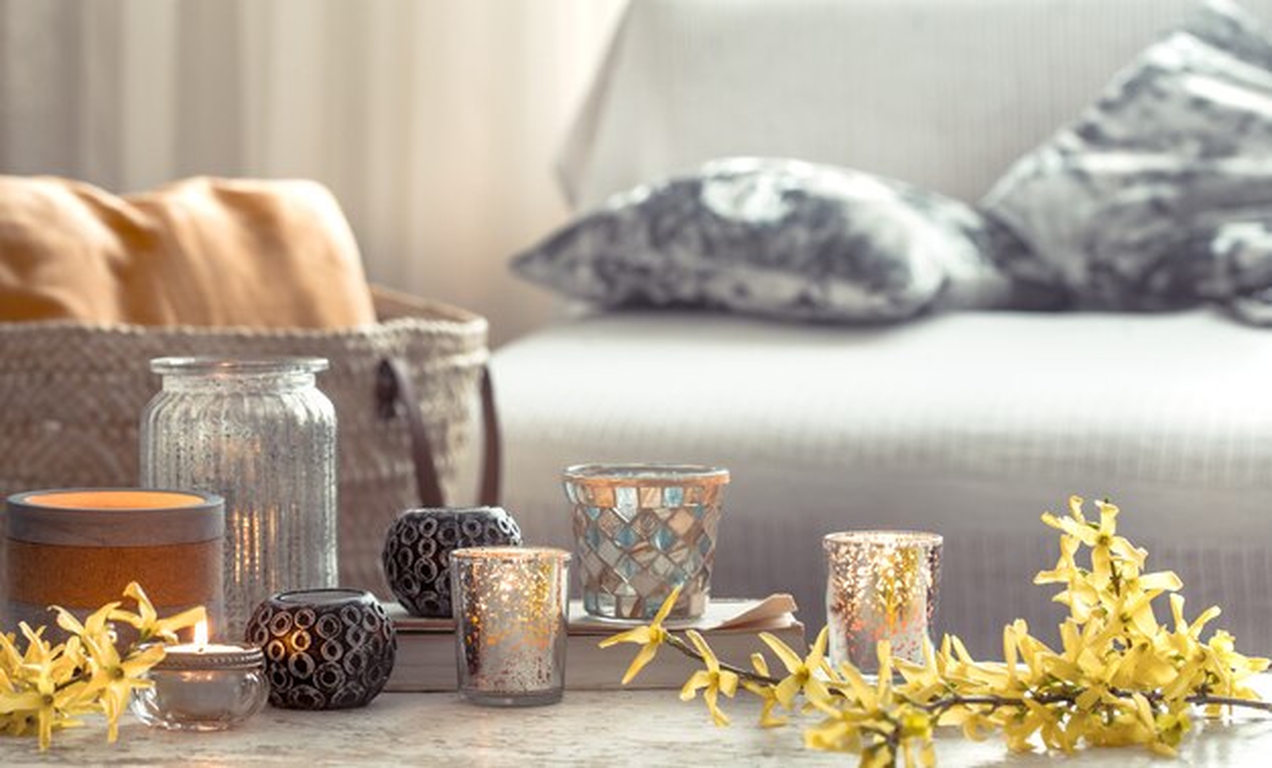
Query: Find the distance between the clear glass vase at (250, 468) and the camera. Use centimeters. No need to be exact. Tell me briefly.
Result: 178 centimeters, roughly.
Query: Compute the depth of the mosaic glass votive holder at (645, 537) in camera coordinates. Use centimeters. No need to be exact. Answer in a sentence.
Result: That's 171 centimeters.
Query: What's the depth of the small glass tealight holder at (511, 624) in this frame, in centimeters? No need to be exact. Answer in a sentence.
Result: The depth is 161 centimeters.
